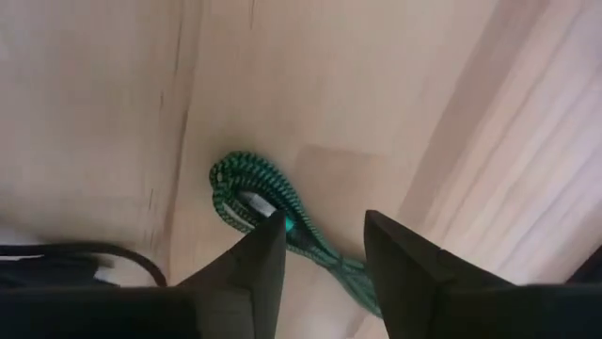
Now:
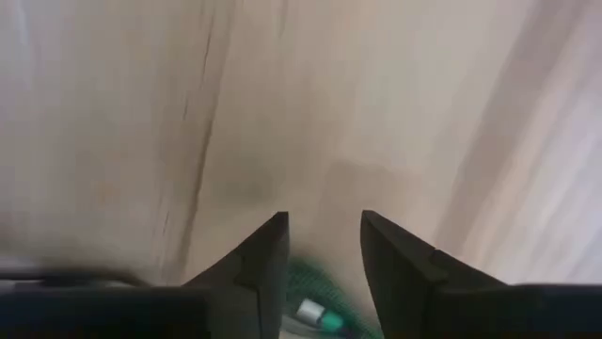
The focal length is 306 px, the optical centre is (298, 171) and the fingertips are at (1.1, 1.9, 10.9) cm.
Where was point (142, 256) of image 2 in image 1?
[130, 230]
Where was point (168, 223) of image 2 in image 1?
[154, 197]
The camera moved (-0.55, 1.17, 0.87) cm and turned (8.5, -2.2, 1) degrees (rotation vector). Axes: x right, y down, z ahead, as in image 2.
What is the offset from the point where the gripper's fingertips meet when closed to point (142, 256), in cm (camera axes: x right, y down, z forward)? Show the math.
In image 1: (130, 230)
Lens distortion: small
Corrected for the turn = (130, 230) rotated by (-8.5, 2.2, -1) degrees = (140, 280)
Disparity in y = 280 - 256 = 24 px
Pixels from centre = 280 - 171 = 109 px
Depth = (focal length × move down - pixels from centre × move ahead) / disparity = (306 × 1.17 - 109 × 0.87) / 24 = (358.02 - 94.83) / 24 = 263.19 / 24 = 11.0 cm
Right of the camera = (x - centre x) × depth / focal length = (142 - 298) × 11.0 / 306 = -5.6 cm
Down from the camera = (y - centre y) × depth / focal length = (256 - 171) × 11.0 / 306 = 3.1 cm
From the fingertips = (right, down, depth) - fingertips = (-5.6, 3.1, 11.0) - (1.1, 1.9, 10.9) = (-6.7, 1.2, 0.1) cm
Between the fingers? no
